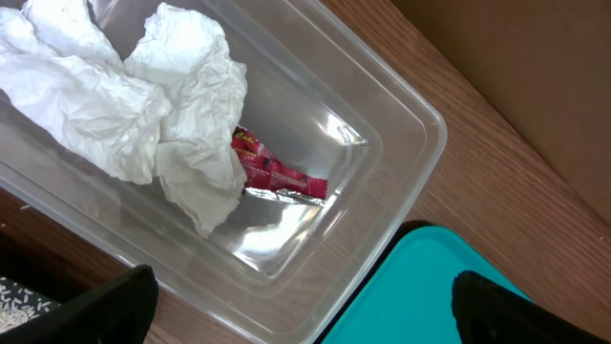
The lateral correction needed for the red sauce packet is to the left.
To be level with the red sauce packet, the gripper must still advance 15.8 centimeters.
